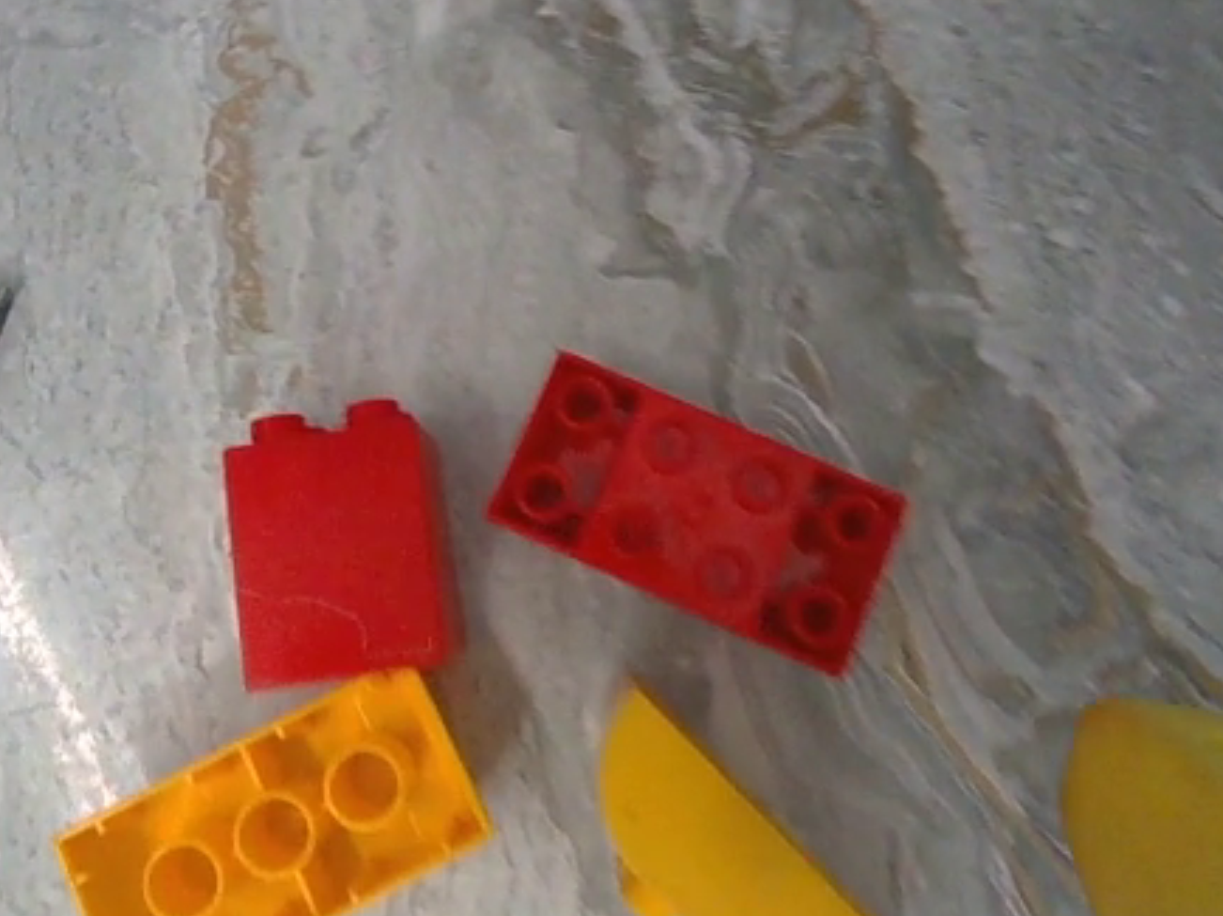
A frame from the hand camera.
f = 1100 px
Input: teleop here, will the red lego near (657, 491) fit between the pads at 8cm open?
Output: Yes
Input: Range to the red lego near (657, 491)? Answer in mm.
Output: From where the picture was taken, the red lego near (657, 491) is about 184mm away.
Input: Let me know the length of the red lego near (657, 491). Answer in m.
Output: Along its longest axis, the red lego near (657, 491) measures 0.063m.
